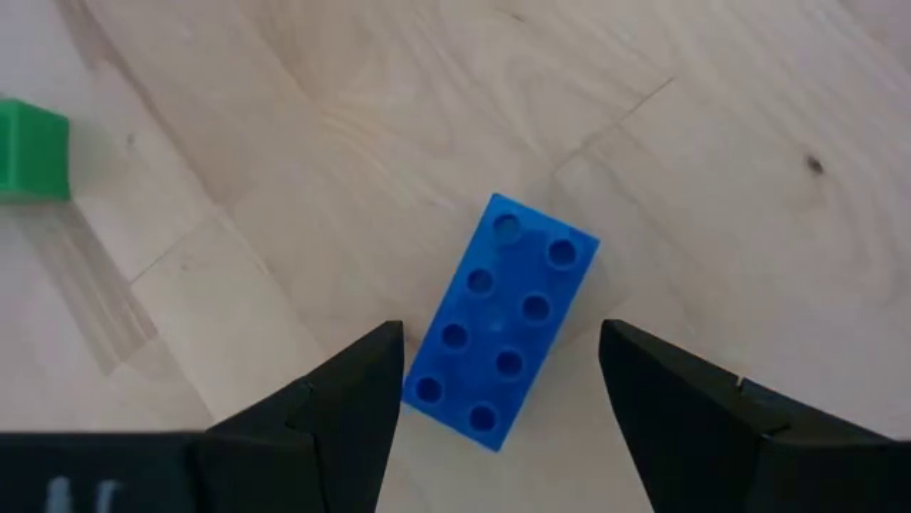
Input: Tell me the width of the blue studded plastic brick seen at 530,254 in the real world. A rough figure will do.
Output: 3cm
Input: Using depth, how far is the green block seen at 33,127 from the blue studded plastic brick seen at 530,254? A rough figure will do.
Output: 18cm
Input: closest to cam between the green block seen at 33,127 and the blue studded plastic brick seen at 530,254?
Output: The blue studded plastic brick
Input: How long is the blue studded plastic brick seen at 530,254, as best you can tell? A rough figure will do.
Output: 6cm
